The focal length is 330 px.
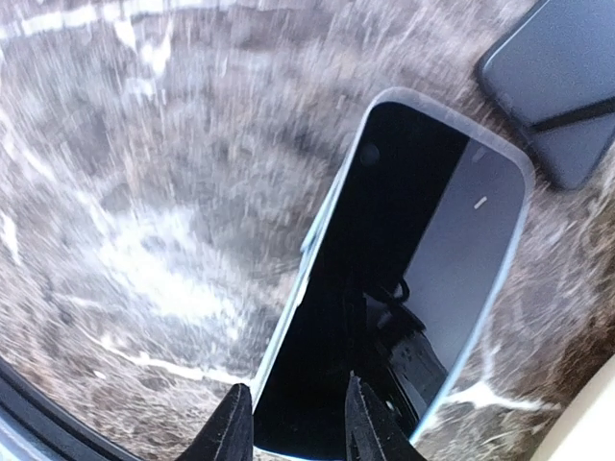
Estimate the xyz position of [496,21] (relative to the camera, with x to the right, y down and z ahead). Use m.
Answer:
(0.096, -0.102, 0.117)

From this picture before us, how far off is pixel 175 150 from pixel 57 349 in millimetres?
122

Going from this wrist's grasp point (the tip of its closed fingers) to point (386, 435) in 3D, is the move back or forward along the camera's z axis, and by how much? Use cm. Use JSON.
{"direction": "back", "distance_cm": 3.0}

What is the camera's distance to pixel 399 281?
0.121 m

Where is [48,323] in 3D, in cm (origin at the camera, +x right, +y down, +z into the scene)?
(-13.0, 4.8, 13.3)

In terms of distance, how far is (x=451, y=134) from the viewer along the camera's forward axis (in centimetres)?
11.7

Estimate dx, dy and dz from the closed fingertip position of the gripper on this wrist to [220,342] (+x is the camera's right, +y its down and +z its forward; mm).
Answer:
(-33, -6, 36)

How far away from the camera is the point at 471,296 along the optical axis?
122mm

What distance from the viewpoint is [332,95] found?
0.123m

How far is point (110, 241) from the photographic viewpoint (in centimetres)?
12.9

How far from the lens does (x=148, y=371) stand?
13.2 centimetres

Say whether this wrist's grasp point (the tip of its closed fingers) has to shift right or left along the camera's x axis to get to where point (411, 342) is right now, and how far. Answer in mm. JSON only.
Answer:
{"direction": "right", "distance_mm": 45}

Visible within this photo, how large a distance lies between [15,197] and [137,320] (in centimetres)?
9.9

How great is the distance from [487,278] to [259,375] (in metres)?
0.104

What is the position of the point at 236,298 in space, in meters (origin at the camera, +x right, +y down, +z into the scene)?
(-0.025, 0.027, 0.128)

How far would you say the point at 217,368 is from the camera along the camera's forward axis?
0.130m

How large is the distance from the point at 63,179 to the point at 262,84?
10.4 centimetres

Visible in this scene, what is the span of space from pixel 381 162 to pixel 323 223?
1.23 inches

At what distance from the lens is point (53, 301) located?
0.434 feet

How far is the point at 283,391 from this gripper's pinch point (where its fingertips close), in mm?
35

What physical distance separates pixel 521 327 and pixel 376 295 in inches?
3.01

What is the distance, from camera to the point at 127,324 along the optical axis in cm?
13.1
